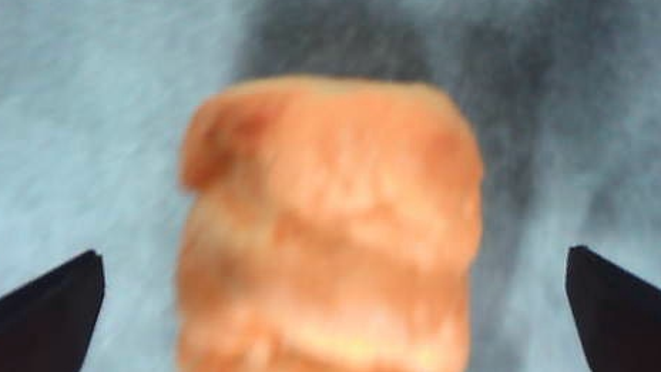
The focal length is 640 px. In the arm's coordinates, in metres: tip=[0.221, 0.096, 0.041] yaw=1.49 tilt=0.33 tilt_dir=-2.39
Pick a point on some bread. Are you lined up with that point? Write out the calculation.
Bread: at (331, 274)
Going straight down, the gripper lands at: (340, 269)
Offset right in the image ≈ 0.003 m
Offset up in the image ≈ 0.008 m
Image right, in the arm's axes = (cos(yaw), sin(yaw)) = (cos(1.49), sin(1.49)) = (0.081, 0.997)
Image up, in the arm's axes = (-sin(yaw), cos(yaw)) = (-0.997, 0.081)
Move = offset right * image right + offset up * image up = 0.003 * (0.081, 0.997) + 0.008 * (-0.997, 0.081) = (-0.008, 0.004) m
New position = tip + move = (0.221, 0.096) + (-0.008, 0.004) = (0.213, 0.100) m
Distance to move = sqrt((-0.008)^2 + 0.004^2) = 0.009 m
Lined up (within 0.02 m)? 0.009 < 0.02, so yes
